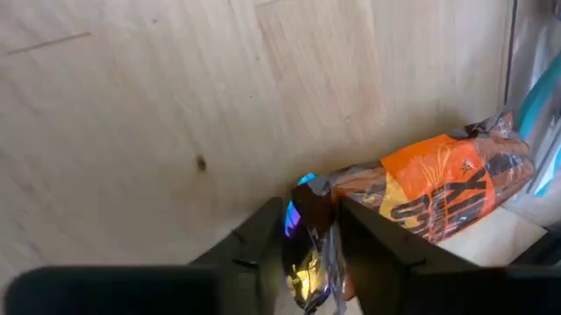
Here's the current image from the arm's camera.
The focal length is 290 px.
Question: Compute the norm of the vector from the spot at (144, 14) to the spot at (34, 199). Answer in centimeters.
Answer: Roughly 6.2 centimeters

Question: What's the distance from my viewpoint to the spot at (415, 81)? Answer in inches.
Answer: Roughly 5.6 inches

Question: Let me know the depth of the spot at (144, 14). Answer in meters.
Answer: Roughly 0.081 meters

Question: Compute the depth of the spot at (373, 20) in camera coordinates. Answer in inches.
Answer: Roughly 4.7 inches

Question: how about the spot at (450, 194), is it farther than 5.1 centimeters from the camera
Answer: Yes

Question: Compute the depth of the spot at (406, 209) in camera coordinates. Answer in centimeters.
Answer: Roughly 11.1 centimeters

